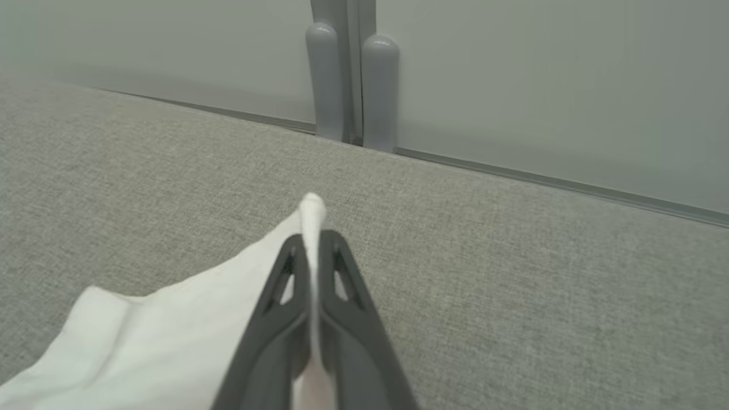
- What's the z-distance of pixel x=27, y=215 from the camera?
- 7.7in
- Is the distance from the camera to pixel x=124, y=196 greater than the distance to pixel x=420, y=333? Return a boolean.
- true
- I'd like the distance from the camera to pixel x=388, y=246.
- 7.7in
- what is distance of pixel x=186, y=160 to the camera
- 8.9in
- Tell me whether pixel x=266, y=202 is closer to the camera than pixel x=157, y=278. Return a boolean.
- false
